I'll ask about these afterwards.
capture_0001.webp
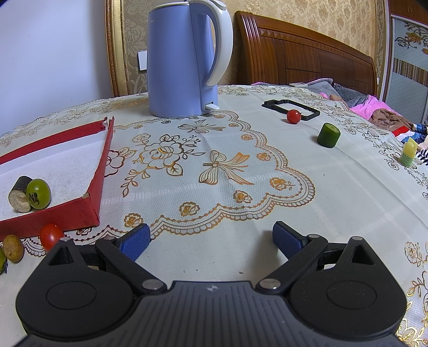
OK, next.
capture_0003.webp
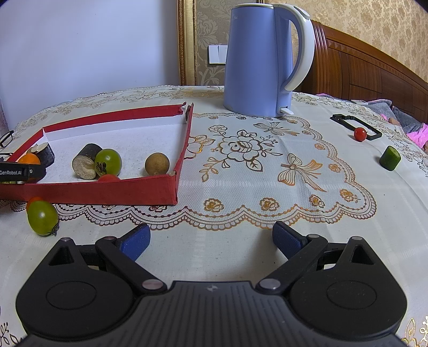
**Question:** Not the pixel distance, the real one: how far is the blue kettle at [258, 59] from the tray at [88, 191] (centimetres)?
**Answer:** 32.6

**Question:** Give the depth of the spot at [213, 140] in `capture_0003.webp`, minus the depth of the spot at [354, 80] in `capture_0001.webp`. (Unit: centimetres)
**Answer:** -95.8

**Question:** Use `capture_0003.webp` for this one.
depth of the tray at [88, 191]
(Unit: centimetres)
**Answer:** 15.8

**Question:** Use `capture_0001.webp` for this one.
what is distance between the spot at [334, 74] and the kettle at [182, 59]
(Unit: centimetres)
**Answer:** 136.6

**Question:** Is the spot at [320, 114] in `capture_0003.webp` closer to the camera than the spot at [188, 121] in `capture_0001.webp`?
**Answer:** no

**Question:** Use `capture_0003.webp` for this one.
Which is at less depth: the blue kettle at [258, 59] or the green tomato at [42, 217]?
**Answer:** green tomato

